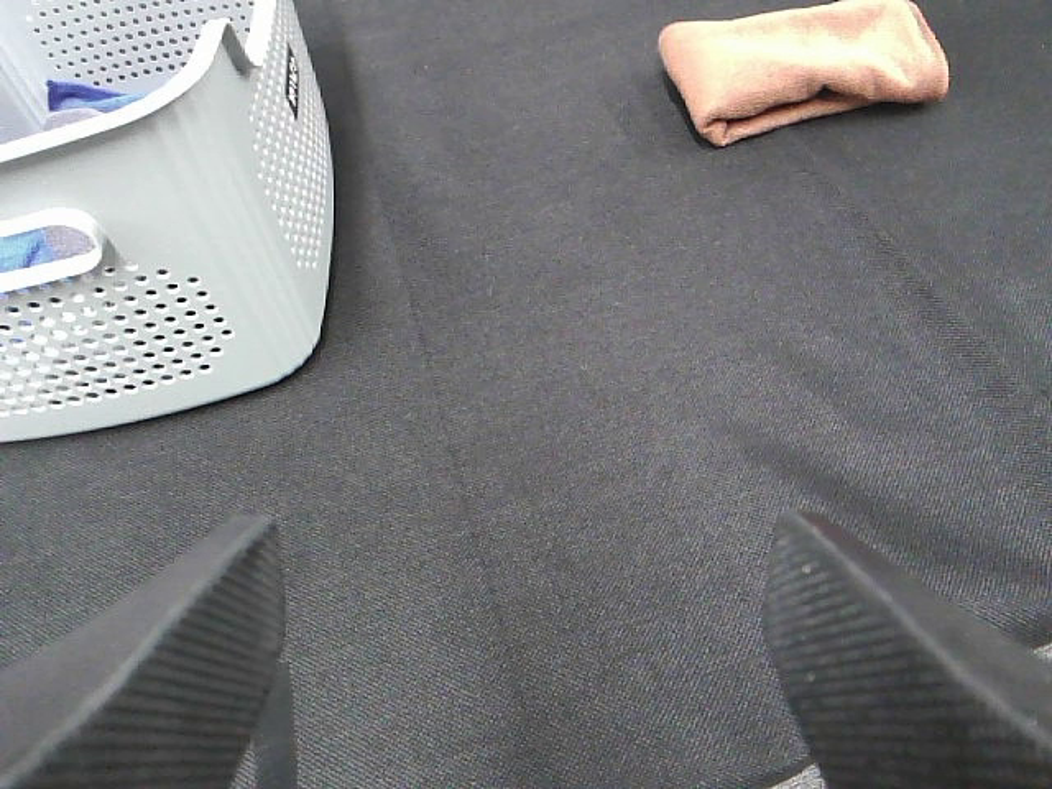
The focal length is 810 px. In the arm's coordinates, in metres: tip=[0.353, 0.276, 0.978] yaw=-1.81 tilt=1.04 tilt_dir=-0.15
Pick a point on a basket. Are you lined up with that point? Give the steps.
Basket: pixel (150, 245)
Where the gripper would land if lowered straight down: below the picture
Error right in the picture ≈ -0.181 m
Error up in the picture ≈ 0.213 m
Picture right, in the arm's axes = (cos(yaw), sin(yaw)) = (cos(-1.81), sin(-1.81)) = (-0.237, -0.972)
Picture up, in the arm's axes = (-sin(yaw), cos(yaw)) = (0.972, -0.237)
Move = error right × picture right + error up × picture up = -0.181 × (-0.237, -0.972) + 0.213 × (0.972, -0.237) = (0.250, 0.125) m
Target = tip + move = (0.353, 0.276) + (0.250, 0.125) = (0.603, 0.401) m
Length of the move = √(0.250² + 0.125²) = 0.280 m
Lined up (within 0.02 m)? 0.280 ≥ 0.02, so no
